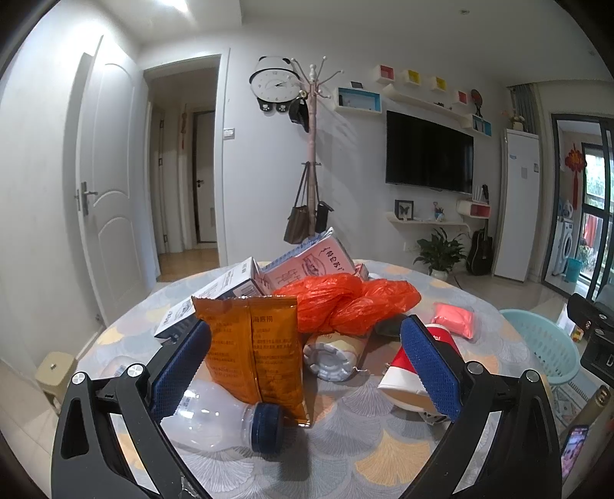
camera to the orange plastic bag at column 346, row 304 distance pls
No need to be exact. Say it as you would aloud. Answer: nineteen centimetres
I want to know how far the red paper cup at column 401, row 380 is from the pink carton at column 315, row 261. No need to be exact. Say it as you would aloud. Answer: sixteen centimetres
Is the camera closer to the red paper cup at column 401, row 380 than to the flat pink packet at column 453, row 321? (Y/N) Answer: Y
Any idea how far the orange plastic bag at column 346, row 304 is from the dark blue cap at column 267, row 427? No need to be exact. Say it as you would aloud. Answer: eleven centimetres
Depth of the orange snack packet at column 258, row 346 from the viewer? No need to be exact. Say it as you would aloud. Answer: fifteen centimetres
